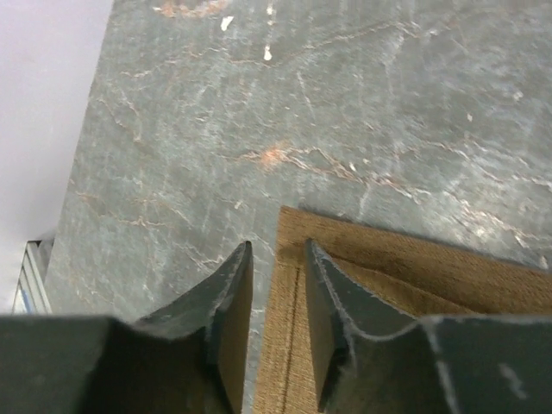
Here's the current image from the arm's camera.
lateral gap from the gripper to the plain brown soft-cloth napkin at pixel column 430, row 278	Right 5.5 centimetres
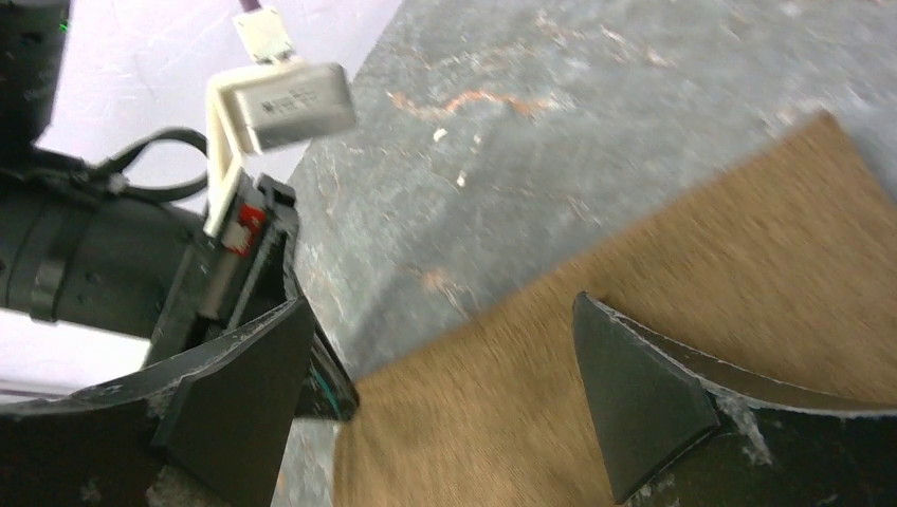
lateral gap from the gripper to the plain brown soft-cloth napkin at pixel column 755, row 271	Right 8.6 centimetres
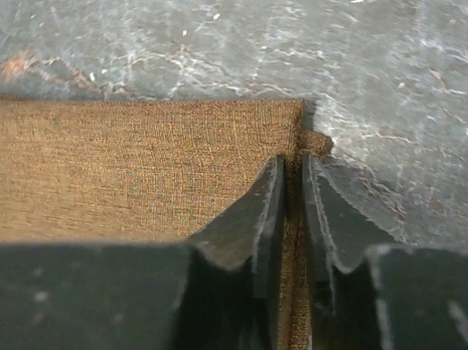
lateral gap from the gripper to the plain brown soft-cloth napkin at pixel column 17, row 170	Left 12.3 centimetres
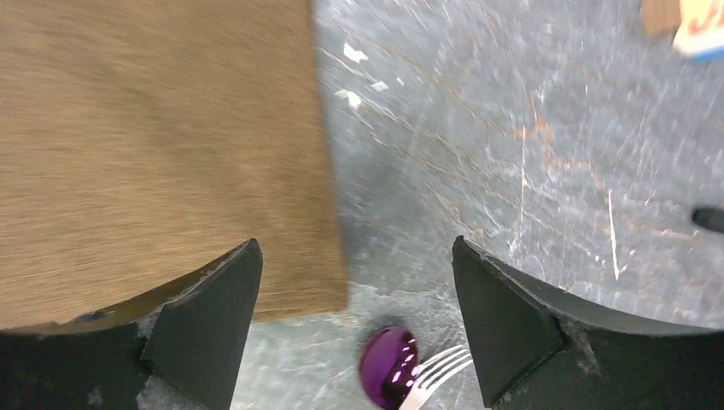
lateral gap from the gripper to the silver fork	Right 6.2 centimetres
